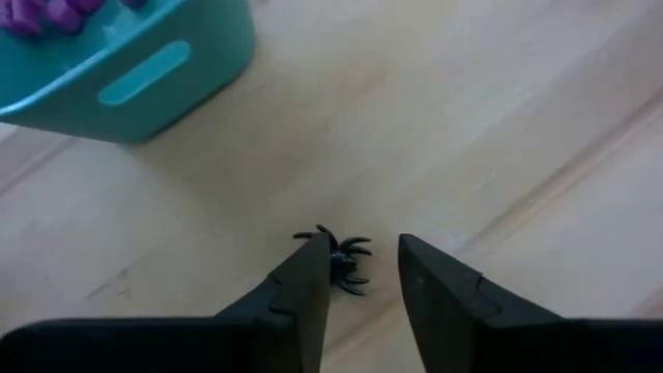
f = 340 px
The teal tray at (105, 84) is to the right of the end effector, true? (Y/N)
N
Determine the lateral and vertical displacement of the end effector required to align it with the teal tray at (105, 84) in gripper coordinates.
3.1 in to the left, 2.0 in up
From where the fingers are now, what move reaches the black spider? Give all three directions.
0.2 in to the left, 0.7 in down, 0.8 in forward
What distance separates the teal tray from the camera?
roughly 3.9 in
